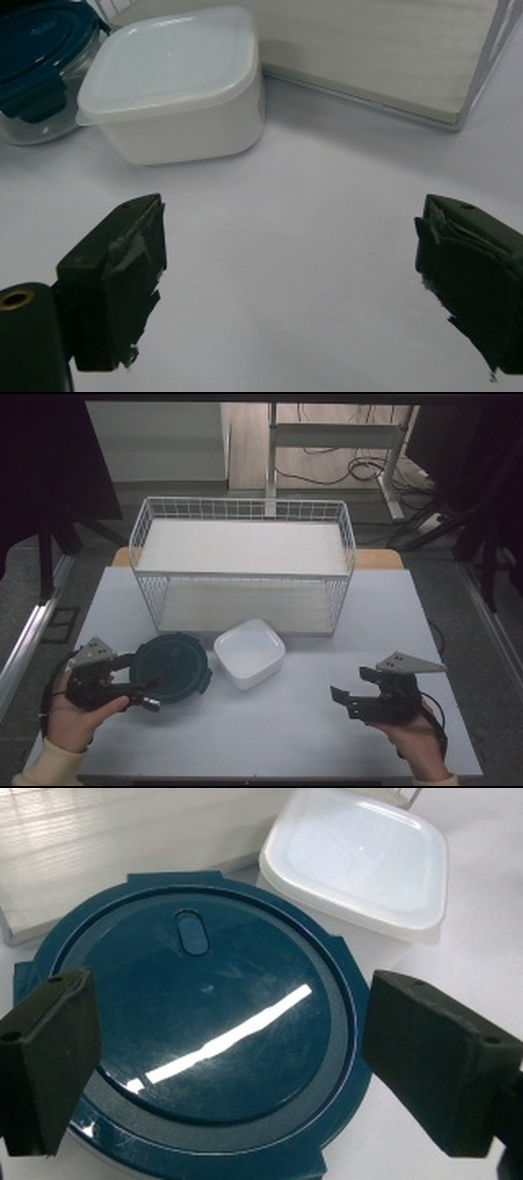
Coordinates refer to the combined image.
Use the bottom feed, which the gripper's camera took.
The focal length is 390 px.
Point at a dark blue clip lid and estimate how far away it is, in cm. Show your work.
Pixel: (203, 1056)
Edges: (55, 930), (339, 1128)
Apparent size = sqrt((339 - 55)^2 + (1128 - 930)^2) = 346 px
Physical size ≈ 14.4 cm
Distance = focal length * physical size / apparent size = 390 * 14.4 / 346 = 16.2 cm
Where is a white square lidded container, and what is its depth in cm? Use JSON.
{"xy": [364, 856], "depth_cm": 24.0}
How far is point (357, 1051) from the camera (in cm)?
16.3
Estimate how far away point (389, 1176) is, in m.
0.201
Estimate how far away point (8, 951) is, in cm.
24.1
